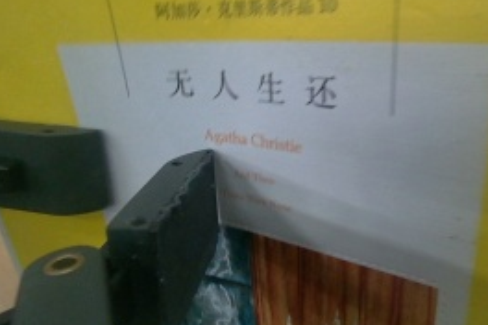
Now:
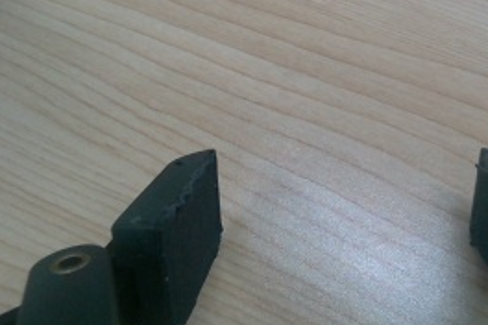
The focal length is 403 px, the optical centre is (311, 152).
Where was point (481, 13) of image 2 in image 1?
out of view
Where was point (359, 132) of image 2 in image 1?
out of view
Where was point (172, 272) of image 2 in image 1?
on the gripper
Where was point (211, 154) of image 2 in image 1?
on the gripper
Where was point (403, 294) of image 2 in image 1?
out of view
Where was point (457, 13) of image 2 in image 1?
out of view
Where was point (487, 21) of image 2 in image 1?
out of view
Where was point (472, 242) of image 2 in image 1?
out of view
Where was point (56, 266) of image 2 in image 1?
on the gripper
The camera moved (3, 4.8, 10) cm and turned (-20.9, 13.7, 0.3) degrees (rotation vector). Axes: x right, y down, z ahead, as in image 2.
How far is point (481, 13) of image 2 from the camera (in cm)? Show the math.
Same point in image 1: out of view, so can't triangulate
Estimated depth ≈ 14.7 cm
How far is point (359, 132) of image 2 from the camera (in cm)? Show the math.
Same point in image 1: out of view, so can't triangulate
Estimated depth ≈ 12.6 cm
